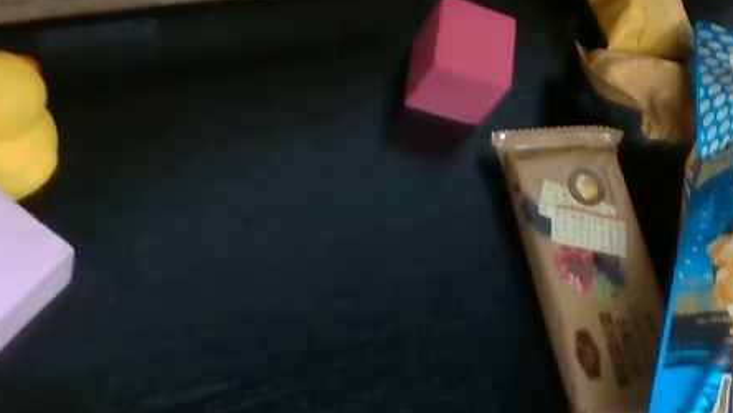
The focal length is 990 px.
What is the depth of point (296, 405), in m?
0.372
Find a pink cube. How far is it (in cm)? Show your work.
Position in the image: (461, 73)
Endpoints: (446, 118), (480, 6)
Size in pixels = √((480 - 446)² + (118 - 6)²) = 117 px
True size ≈ 5.2 cm
Distance from the camera = focal length · true size / size in pixels = 990 · 5.2 / 117 = 44.0 cm
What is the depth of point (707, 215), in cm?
42.4
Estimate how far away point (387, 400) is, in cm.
38.6
